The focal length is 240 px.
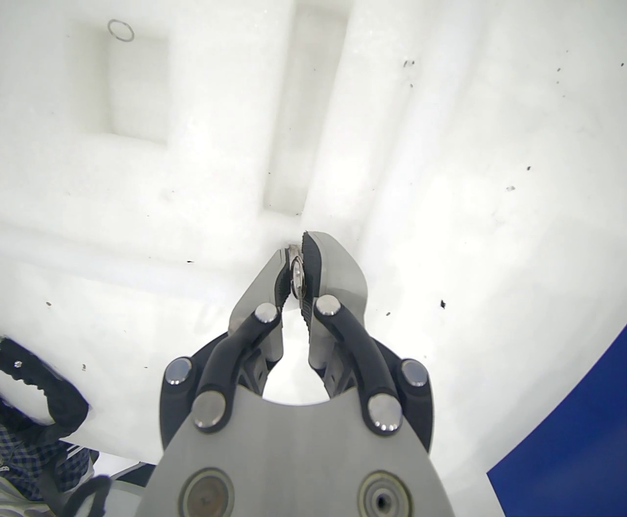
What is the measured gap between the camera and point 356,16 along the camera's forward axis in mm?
103

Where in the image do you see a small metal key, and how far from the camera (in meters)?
(296, 277), 0.118 meters

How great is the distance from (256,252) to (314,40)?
0.12 metres

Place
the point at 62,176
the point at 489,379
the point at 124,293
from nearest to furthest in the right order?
1. the point at 62,176
2. the point at 124,293
3. the point at 489,379

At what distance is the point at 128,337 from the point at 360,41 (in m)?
0.29

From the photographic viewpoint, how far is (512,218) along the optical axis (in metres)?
0.15

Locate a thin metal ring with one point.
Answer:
(121, 30)

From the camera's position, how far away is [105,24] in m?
0.11

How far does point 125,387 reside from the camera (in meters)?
0.25

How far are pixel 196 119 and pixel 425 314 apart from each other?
8.41 inches

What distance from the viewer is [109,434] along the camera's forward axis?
0.963 feet

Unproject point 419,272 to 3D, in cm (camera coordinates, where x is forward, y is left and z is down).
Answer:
(17.4, -8.6, 1.9)

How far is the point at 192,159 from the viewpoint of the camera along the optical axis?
13.6 cm

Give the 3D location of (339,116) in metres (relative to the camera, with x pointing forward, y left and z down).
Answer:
(0.123, -0.018, -0.071)

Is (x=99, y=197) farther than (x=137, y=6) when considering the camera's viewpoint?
Yes

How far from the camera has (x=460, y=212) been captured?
0.15 meters

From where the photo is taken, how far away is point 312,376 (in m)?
0.23

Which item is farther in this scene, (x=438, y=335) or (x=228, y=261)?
(x=438, y=335)

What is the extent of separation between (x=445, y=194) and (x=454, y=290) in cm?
8.0
